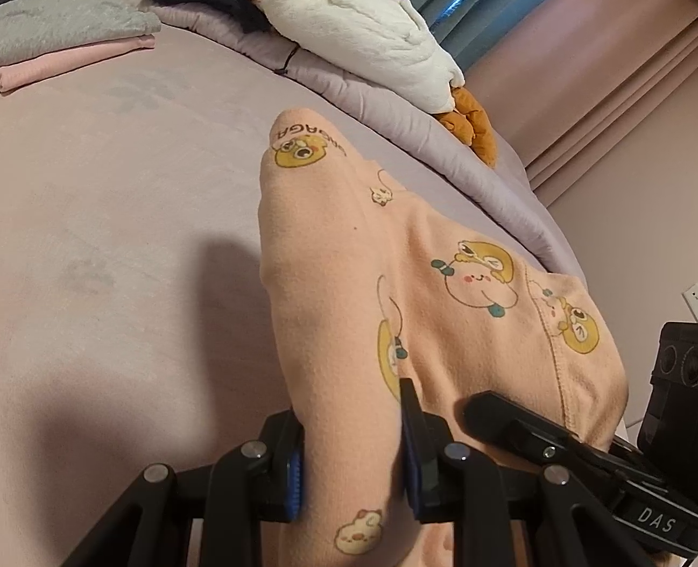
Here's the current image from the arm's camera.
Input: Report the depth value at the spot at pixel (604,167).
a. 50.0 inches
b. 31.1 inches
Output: a
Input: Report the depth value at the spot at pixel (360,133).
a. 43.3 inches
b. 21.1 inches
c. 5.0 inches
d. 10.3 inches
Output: b
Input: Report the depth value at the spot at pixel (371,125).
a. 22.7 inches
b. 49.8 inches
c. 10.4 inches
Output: a
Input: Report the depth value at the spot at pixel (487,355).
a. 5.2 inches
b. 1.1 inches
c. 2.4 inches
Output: a
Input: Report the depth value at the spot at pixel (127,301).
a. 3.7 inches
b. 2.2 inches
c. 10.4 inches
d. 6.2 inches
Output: d
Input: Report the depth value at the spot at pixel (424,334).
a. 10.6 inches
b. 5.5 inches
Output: b
